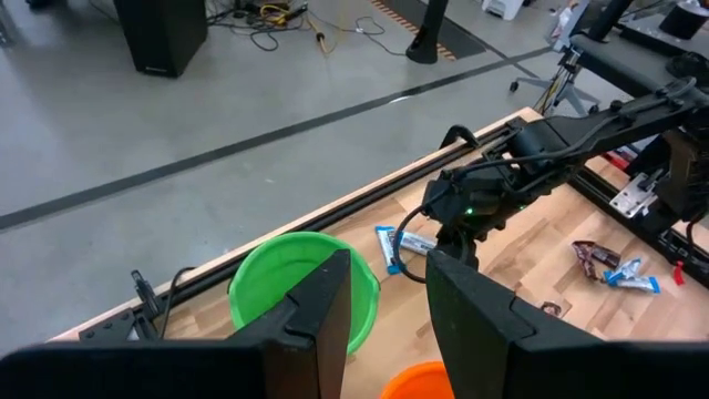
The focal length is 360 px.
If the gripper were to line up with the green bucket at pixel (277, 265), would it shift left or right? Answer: My answer: left.
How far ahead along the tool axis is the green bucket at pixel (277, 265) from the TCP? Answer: Something like 32 cm.
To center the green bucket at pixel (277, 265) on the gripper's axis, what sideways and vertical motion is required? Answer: Move the gripper 12 cm left and 18 cm down.
